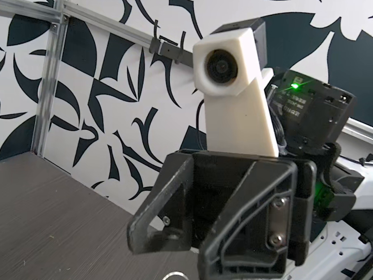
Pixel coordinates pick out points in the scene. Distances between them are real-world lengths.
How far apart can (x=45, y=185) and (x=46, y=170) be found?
0.078m

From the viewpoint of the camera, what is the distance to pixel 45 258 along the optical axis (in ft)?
1.769

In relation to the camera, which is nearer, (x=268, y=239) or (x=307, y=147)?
(x=268, y=239)

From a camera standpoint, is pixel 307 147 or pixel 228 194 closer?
pixel 228 194

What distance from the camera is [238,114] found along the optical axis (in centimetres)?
19.2

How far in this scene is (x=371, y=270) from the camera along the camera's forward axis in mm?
702

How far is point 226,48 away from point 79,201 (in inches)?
27.67

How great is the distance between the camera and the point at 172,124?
0.794 meters

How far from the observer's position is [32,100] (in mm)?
843

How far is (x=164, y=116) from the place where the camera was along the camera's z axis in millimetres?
796

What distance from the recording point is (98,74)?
0.829 metres

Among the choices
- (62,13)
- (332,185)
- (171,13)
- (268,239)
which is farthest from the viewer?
(62,13)

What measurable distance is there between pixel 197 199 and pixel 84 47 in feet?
2.496

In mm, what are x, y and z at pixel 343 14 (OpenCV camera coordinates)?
(320, -239, 652)

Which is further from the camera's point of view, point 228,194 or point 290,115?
point 290,115

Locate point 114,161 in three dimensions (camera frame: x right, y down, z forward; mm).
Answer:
(-238, 67, 868)

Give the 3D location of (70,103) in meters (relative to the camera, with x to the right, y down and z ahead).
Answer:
(-0.384, -0.111, 0.875)

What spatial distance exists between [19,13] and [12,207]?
0.454 m

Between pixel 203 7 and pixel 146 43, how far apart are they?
6.33 inches

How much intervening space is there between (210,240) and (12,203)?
2.281ft

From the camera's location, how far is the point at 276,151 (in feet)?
0.643

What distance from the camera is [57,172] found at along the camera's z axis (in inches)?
32.89

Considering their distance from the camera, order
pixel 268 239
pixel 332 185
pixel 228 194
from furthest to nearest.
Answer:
pixel 332 185
pixel 228 194
pixel 268 239
